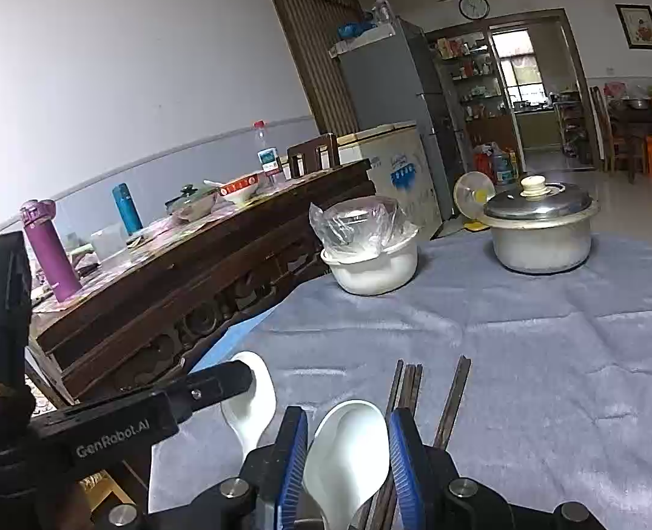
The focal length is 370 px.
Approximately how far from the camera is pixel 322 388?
44.2 cm

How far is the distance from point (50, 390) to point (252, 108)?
1.891m

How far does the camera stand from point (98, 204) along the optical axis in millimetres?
1373

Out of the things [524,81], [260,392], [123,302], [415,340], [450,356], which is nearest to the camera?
[260,392]

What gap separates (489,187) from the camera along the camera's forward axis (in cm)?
253.9

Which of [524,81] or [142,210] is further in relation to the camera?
[524,81]

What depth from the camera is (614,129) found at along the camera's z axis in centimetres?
303.9

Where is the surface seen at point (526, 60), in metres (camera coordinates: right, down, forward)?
(2.421, -2.678, 3.677)

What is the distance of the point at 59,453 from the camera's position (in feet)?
0.277

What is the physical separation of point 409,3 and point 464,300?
4821mm

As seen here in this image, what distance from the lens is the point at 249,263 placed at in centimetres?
73.8

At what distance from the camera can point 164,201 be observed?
65.06 inches

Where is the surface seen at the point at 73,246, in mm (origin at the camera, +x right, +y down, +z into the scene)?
(-953, -107, 1176)

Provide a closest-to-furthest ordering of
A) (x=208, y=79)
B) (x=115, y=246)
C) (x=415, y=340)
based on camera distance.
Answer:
(x=415, y=340)
(x=115, y=246)
(x=208, y=79)

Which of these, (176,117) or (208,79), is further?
(208,79)

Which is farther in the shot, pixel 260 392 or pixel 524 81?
pixel 524 81

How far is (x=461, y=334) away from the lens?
452mm

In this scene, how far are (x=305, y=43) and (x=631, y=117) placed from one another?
3251 millimetres

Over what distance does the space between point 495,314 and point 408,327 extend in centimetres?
12.6

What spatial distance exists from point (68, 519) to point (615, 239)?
0.816 meters

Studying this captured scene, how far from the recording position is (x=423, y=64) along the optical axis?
2.839 metres

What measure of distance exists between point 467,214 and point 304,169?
144.4 centimetres

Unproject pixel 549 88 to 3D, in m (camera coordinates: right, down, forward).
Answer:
(2.716, -2.344, 3.702)
